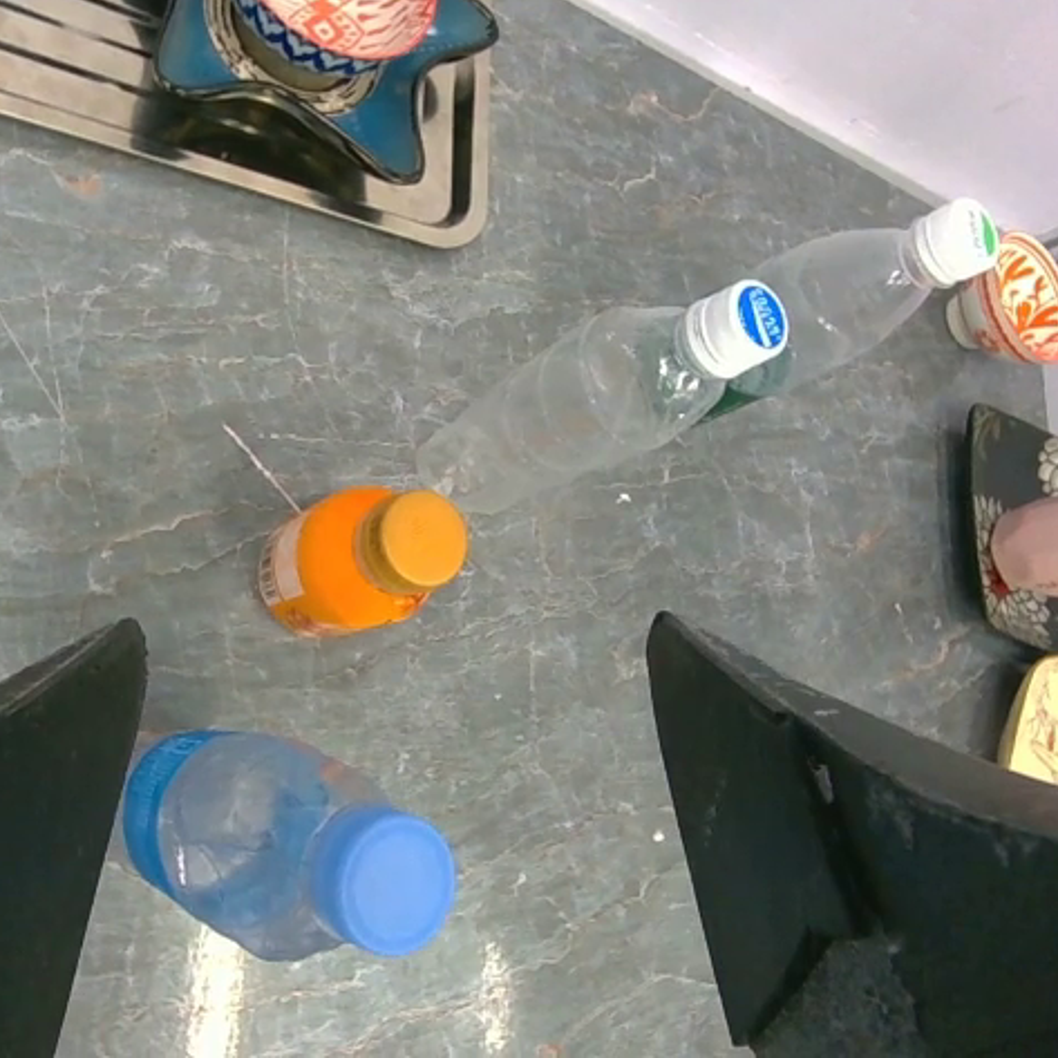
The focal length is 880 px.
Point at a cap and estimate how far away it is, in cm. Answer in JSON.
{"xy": [383, 866], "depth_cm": 20.3}
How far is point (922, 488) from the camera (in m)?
0.69
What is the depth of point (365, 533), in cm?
34.3
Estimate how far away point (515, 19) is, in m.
0.58
